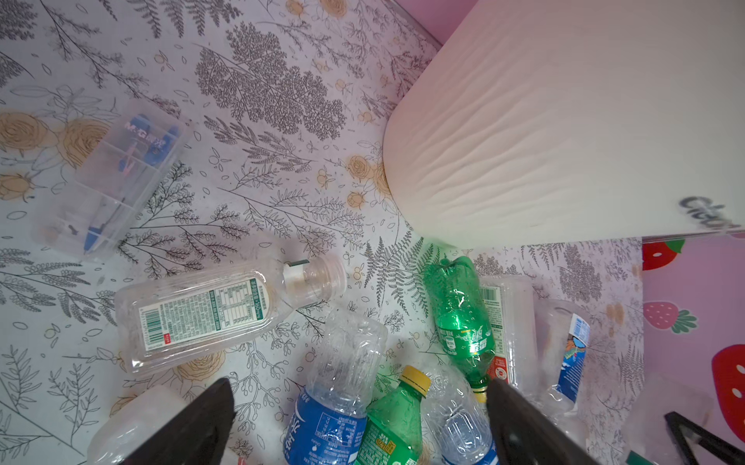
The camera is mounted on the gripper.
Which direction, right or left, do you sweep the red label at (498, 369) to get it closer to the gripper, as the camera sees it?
left

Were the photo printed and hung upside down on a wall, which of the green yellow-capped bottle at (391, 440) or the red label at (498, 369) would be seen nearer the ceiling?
the green yellow-capped bottle

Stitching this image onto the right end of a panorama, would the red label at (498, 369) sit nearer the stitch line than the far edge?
no

